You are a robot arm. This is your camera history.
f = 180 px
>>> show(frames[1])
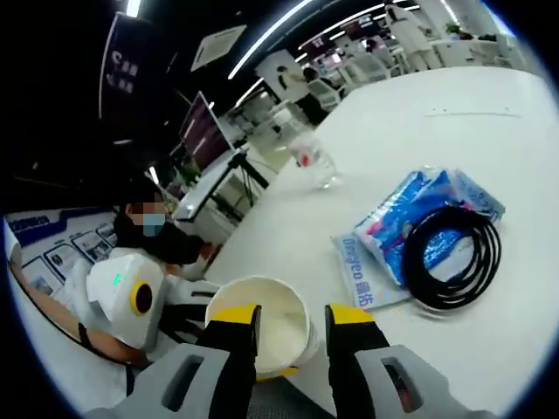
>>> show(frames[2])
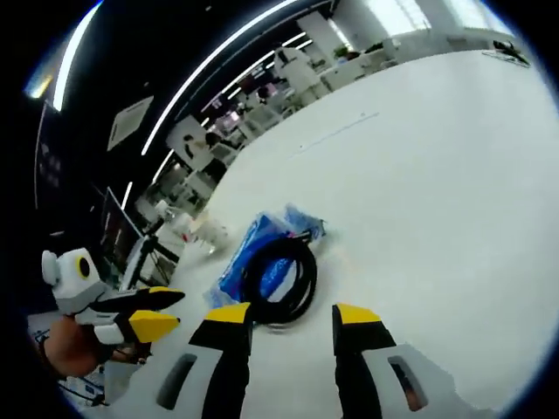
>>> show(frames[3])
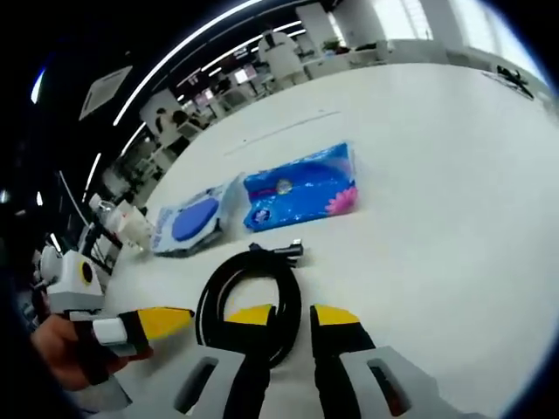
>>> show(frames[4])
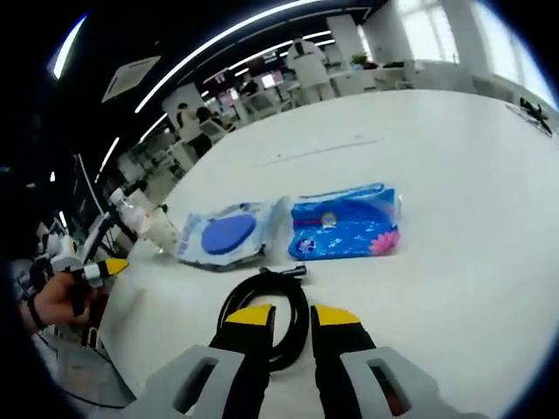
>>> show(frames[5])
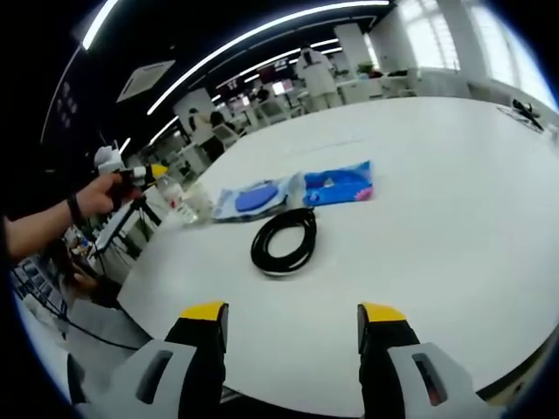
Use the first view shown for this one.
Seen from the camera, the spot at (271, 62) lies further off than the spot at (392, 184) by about 3.185 m.
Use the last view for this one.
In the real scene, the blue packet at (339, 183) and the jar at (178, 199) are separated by 0.392 m, point to point.
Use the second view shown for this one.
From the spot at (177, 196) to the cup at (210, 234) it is 4.763 m.
